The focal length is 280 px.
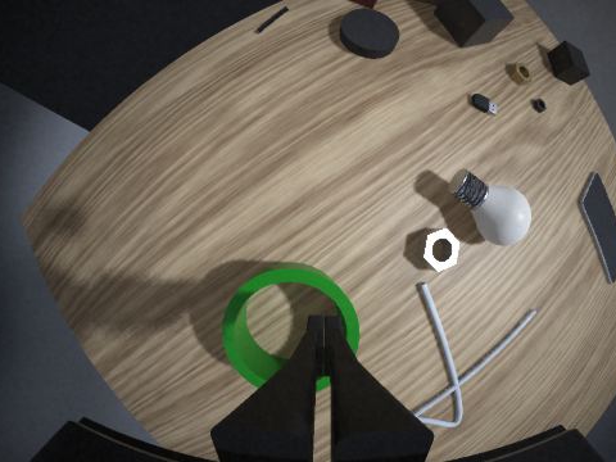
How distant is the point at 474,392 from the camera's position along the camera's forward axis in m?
0.23

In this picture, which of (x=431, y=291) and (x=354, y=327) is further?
(x=431, y=291)

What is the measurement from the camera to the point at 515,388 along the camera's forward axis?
23.5 centimetres

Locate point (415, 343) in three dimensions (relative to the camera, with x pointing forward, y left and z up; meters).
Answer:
(0.231, -0.096, -0.102)

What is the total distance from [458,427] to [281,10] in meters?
0.48

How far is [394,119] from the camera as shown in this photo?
23.5cm

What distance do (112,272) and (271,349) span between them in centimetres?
16.4

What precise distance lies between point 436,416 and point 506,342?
10.6 centimetres

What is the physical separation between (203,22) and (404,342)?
698mm

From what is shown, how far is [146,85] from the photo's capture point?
22.7cm

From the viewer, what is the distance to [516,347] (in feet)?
0.77

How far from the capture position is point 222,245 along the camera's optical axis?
0.23 m

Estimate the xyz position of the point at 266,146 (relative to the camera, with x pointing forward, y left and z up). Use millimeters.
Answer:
(230, 35, 70)

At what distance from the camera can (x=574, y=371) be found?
24.0cm

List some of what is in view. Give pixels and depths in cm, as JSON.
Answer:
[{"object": "USB stick", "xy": [484, 104], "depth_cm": 23.1}, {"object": "bulb", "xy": [493, 208], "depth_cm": 19.4}, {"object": "nut", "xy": [447, 249], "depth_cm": 22.6}, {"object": "cube", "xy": [472, 19], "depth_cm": 19.9}, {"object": "cap", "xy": [368, 34], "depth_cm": 22.1}]

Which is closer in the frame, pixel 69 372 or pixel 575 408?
pixel 575 408

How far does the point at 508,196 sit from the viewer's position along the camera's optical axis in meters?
0.19

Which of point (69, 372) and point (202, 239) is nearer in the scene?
point (202, 239)
